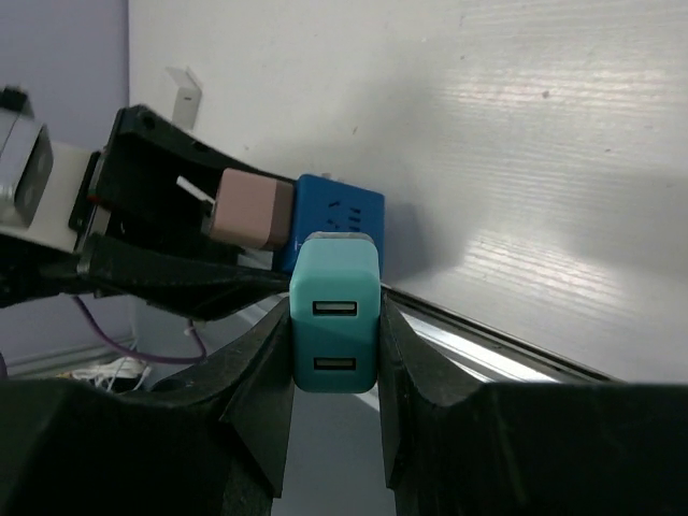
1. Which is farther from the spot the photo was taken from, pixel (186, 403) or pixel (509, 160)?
pixel (509, 160)
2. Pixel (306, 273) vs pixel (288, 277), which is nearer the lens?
pixel (306, 273)
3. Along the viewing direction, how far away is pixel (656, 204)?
about 0.194 metres
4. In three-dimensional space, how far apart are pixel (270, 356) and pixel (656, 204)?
about 0.192 metres
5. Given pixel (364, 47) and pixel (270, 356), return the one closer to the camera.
pixel (270, 356)
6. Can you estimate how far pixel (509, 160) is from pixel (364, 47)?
about 0.148 metres
